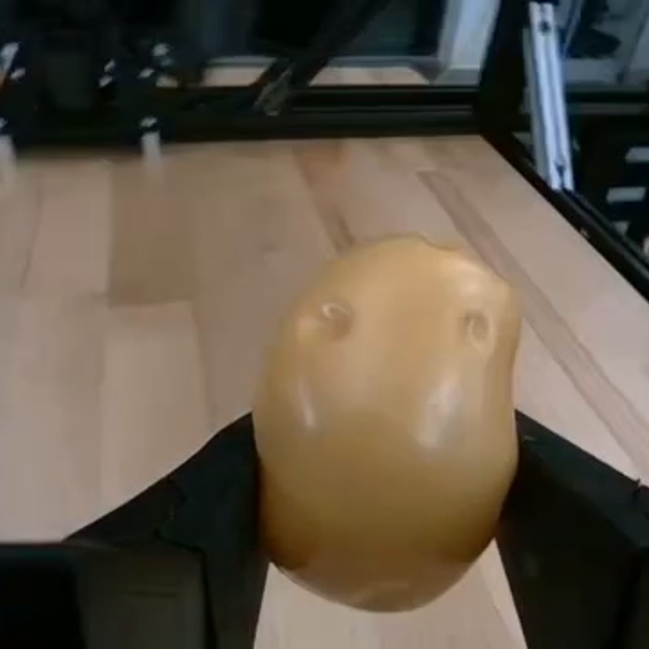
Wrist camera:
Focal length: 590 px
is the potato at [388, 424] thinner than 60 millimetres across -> yes
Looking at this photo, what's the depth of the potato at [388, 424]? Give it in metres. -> 0.069 metres
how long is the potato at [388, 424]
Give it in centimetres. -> 5.2 centimetres
